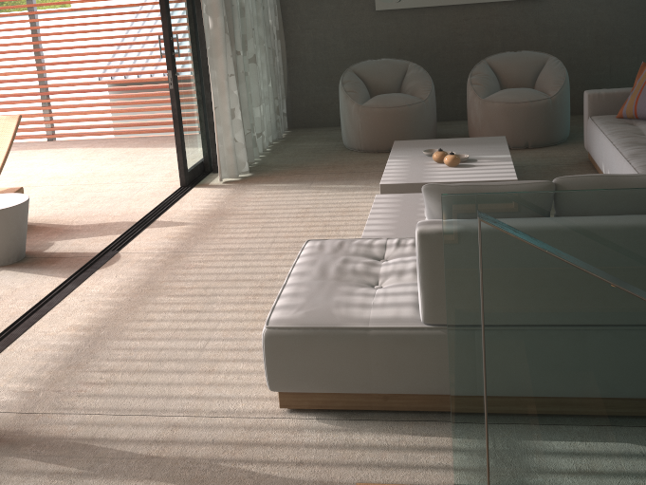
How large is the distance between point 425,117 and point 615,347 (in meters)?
5.33

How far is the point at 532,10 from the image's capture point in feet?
27.9

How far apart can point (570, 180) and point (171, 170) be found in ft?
17.4

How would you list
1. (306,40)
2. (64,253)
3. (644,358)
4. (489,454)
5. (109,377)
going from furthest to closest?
1. (306,40)
2. (64,253)
3. (109,377)
4. (489,454)
5. (644,358)

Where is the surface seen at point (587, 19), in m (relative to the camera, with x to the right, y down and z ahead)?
(2.70, -2.27, 8.46)

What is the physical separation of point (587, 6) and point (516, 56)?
4.00 feet

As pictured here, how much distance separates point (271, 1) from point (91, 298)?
4865mm

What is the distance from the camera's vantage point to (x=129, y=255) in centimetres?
536

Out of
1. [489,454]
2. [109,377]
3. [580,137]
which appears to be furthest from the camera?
[580,137]

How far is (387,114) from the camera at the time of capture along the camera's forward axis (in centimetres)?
759

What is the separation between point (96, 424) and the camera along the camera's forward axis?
335 centimetres

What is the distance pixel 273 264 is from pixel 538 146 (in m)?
3.42

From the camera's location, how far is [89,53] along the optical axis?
943cm

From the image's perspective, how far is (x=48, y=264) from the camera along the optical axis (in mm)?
5377

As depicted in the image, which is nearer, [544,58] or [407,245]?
[407,245]

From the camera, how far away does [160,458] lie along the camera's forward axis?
3.09 m

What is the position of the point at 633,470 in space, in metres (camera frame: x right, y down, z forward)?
(0.96, 0.70, 2.70)

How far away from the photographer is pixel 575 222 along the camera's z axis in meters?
2.48

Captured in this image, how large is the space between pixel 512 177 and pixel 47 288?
3.01 m

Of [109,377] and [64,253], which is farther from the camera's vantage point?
[64,253]

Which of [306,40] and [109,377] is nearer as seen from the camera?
[109,377]

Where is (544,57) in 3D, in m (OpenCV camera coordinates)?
(2.08, -1.73, 7.80)

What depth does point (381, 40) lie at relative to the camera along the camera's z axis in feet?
29.0
